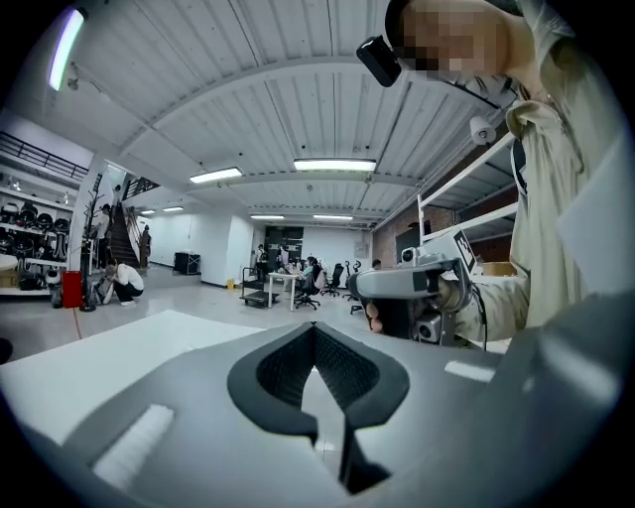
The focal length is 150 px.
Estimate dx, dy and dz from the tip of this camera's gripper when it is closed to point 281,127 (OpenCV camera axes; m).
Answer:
(-0.499, -1.794, 1.583)

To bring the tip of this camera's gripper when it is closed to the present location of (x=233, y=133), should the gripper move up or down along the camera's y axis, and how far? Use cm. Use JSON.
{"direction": "up", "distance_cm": 184.6}

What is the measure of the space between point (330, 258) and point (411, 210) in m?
2.654

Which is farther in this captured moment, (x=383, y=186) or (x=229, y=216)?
(x=229, y=216)

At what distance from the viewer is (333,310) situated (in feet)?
10.862

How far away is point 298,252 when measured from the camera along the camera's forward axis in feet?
15.426

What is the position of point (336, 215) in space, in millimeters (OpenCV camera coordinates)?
(601, -1111, 4390)

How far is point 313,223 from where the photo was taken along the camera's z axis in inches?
185.61

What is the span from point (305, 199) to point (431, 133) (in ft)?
10.917

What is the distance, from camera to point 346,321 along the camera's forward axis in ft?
8.728

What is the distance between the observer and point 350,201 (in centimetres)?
406.1

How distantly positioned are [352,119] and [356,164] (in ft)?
1.978

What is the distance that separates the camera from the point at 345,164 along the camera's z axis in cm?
192.6

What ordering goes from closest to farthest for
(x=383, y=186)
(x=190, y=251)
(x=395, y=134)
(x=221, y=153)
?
(x=395, y=134) → (x=221, y=153) → (x=383, y=186) → (x=190, y=251)

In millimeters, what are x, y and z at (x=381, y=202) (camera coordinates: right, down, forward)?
(1815, -1404, 3902)

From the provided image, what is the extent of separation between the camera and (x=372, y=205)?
13.703 feet

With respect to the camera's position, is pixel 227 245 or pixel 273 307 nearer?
pixel 273 307

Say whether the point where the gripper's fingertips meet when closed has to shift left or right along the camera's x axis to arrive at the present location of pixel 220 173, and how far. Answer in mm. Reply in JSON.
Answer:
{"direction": "left", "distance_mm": 1627}

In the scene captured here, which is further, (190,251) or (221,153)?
(190,251)

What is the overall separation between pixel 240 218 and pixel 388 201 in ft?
14.996

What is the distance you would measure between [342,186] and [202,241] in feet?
15.061

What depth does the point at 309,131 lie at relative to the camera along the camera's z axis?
1.774 metres

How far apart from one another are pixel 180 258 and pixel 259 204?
308.4 centimetres

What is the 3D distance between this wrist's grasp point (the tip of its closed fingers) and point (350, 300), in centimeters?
448.6

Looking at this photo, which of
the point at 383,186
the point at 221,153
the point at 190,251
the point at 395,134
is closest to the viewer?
the point at 395,134

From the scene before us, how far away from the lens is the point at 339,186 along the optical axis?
3.241m

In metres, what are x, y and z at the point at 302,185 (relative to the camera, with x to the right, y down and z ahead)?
(-0.345, -1.599, 3.341)
